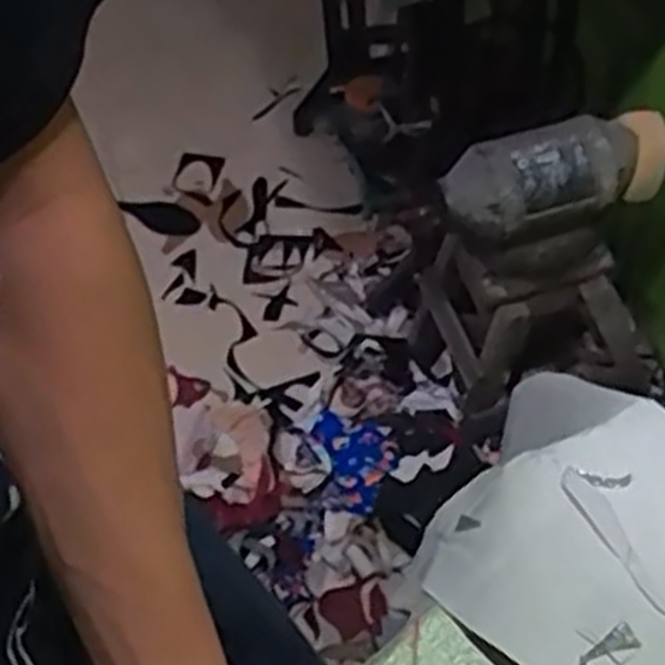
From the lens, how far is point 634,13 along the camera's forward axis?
1.311 meters

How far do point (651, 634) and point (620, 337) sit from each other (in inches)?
36.28

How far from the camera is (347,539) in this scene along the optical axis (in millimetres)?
1443

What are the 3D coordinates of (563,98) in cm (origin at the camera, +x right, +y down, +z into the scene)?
(34.4, -34.8, 146.1)

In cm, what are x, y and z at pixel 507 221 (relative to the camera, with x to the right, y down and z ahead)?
(20.9, -13.3, 117.7)

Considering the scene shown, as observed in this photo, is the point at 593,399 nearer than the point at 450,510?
No

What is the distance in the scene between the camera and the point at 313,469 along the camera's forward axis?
154.8cm

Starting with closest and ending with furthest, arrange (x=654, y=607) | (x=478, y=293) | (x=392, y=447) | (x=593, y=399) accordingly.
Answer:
(x=654, y=607) < (x=593, y=399) < (x=478, y=293) < (x=392, y=447)

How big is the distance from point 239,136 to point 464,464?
86.9 centimetres

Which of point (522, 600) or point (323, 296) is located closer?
point (522, 600)

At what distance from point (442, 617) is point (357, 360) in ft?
3.562

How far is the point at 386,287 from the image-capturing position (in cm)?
177.0

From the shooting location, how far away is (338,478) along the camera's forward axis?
5.003 feet

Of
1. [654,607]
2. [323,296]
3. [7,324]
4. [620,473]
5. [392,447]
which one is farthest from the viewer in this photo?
[323,296]

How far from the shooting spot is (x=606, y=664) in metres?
0.544

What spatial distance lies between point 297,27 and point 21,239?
1.949m

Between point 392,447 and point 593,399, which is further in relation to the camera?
point 392,447

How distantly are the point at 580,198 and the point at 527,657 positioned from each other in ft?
2.469

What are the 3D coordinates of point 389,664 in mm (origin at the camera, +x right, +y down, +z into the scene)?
(34, 196, 583)

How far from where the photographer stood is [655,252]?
57.69 inches

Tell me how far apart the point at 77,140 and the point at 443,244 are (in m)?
1.143

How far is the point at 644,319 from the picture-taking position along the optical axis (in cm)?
152.9

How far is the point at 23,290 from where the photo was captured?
1.338 ft
